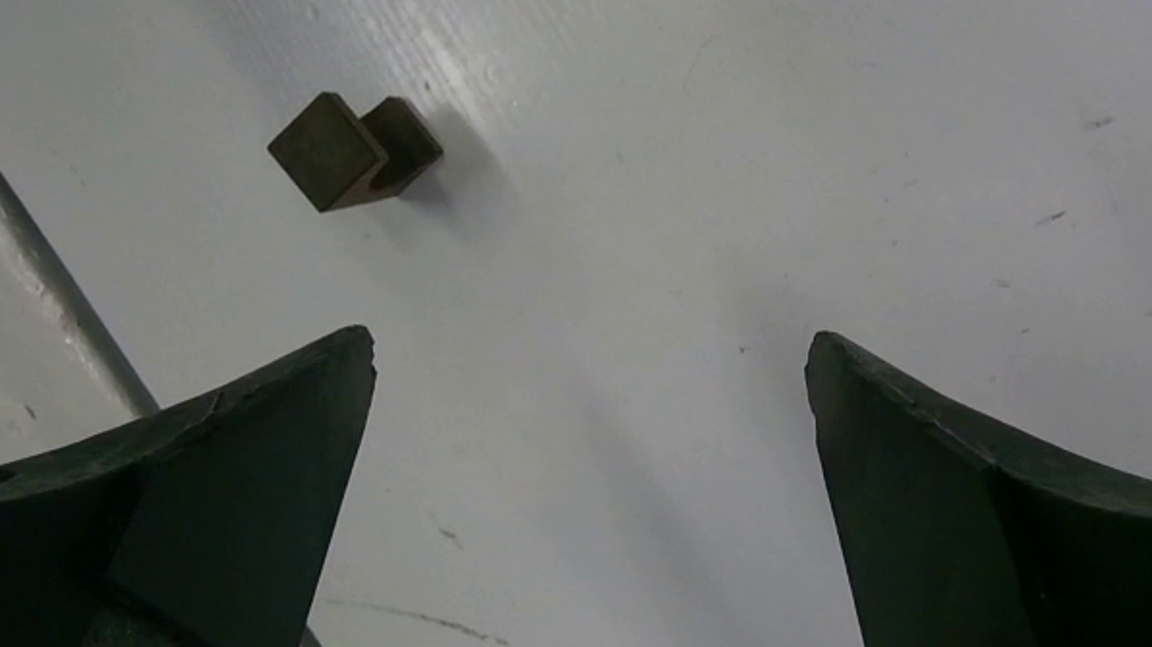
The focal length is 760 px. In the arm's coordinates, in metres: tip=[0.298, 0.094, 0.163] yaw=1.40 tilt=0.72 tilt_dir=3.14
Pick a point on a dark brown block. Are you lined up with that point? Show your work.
Dark brown block: pixel (343, 159)
Where the gripper would land if lowered straight down: (664, 236)
Gap right in the picture ≈ -0.102 m
Gap up in the picture ≈ 0.033 m
Picture right, in the arm's axes = (cos(yaw), sin(yaw)) = (cos(1.40), sin(1.40)) = (0.170, 0.985)
Picture up, in the arm's axes = (-sin(yaw), cos(yaw)) = (-0.985, 0.170)
Move = gap right · picture right + gap up · picture up = -0.102 · (0.170, 0.985) + 0.033 · (-0.985, 0.170) = (-0.050, -0.095) m
Target = tip + move = (0.298, 0.094) + (-0.050, -0.095) = (0.248, -0.001) m
Distance to move = √((-0.050)² + (-0.095)²) = 0.107 m
Lined up (within 0.02 m)? 0.107 ≥ 0.02, so no
